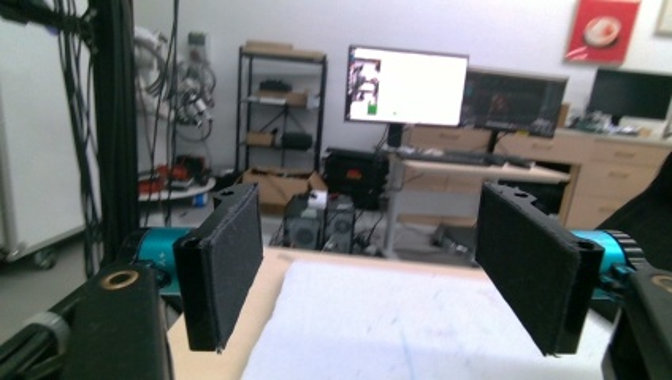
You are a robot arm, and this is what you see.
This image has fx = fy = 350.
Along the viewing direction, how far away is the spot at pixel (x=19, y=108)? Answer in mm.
1501 mm

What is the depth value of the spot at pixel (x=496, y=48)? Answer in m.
3.102 m

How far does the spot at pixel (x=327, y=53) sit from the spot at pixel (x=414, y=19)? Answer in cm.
83.1 cm

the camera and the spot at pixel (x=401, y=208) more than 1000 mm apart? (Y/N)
Y

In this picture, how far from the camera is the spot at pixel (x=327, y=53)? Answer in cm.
316.3 cm

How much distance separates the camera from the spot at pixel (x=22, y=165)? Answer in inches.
60.6 in

